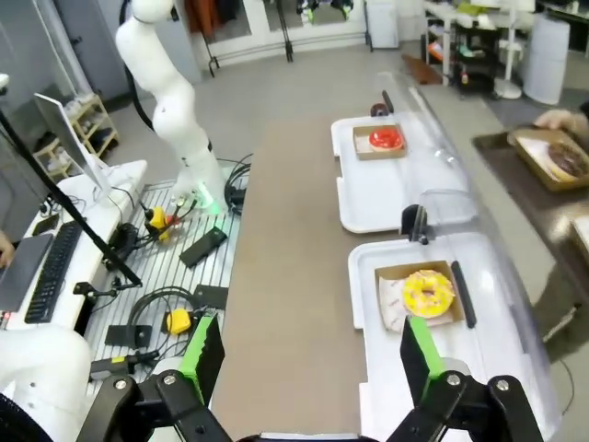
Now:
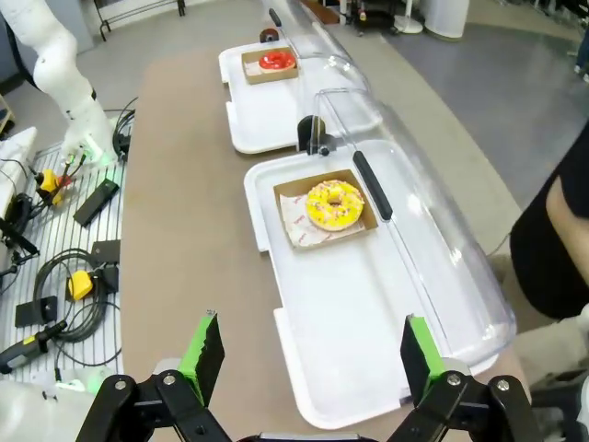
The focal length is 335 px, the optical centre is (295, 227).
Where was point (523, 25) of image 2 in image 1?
out of view
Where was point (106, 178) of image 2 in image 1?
[215, 226]
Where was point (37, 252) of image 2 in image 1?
[139, 283]
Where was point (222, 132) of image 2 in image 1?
[331, 205]
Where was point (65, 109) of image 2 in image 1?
[181, 155]
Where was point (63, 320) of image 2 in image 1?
[156, 350]
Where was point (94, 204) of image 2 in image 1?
[201, 249]
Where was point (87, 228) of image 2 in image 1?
[192, 270]
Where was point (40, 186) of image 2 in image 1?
[149, 221]
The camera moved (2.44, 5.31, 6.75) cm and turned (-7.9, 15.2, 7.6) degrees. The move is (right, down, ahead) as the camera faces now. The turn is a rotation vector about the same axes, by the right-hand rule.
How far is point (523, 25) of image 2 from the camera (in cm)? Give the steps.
In image 1: out of view, so can't triangulate
Depth ≈ 313.4 cm
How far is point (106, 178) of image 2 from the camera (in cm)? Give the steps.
In image 1: (215, 226)
Lens distortion: too large to triangulate
Depth ≈ 84.7 cm
